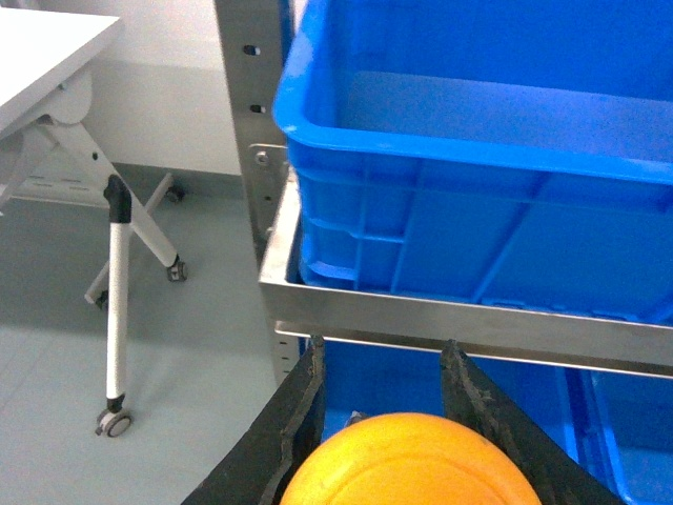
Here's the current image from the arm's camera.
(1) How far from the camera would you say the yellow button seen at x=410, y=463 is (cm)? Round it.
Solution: 6 centimetres
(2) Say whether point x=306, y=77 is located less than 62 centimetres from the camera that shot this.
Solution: yep
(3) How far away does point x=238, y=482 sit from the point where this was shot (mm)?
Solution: 60 millimetres
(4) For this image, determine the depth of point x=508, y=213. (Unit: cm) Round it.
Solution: 25 centimetres
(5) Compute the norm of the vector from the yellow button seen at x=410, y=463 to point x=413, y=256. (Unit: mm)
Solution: 242 millimetres
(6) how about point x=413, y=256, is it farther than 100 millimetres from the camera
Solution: yep
